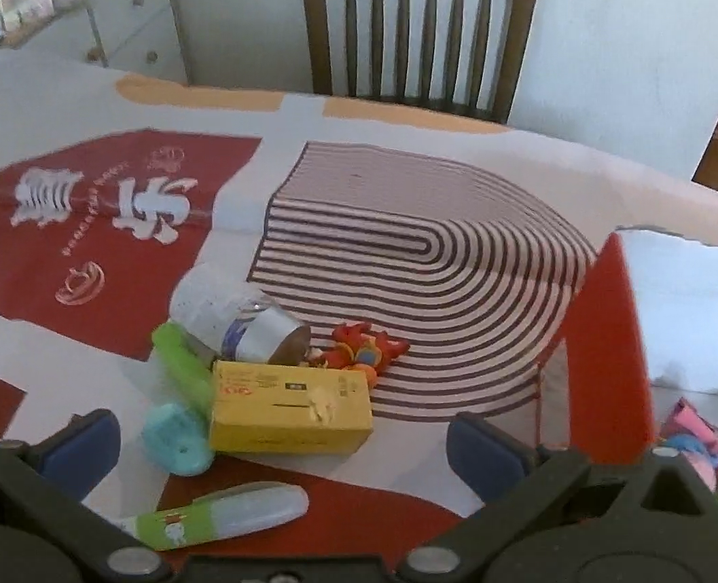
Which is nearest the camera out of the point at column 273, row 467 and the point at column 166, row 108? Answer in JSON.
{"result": "point at column 273, row 467"}
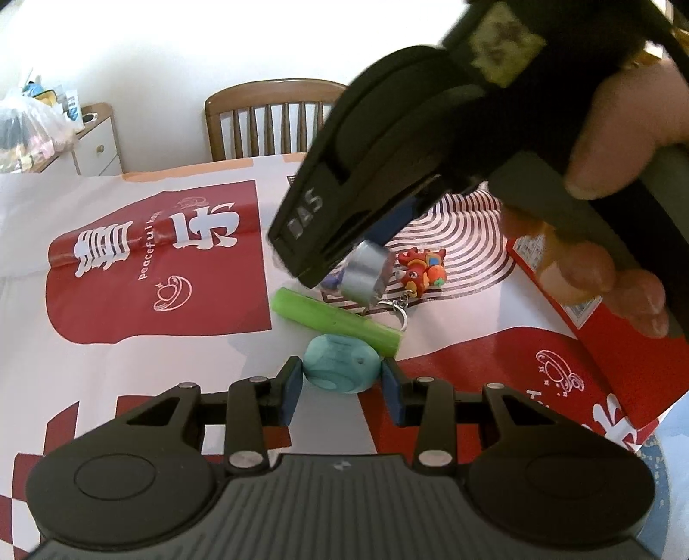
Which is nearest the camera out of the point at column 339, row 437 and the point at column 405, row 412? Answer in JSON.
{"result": "point at column 405, row 412"}
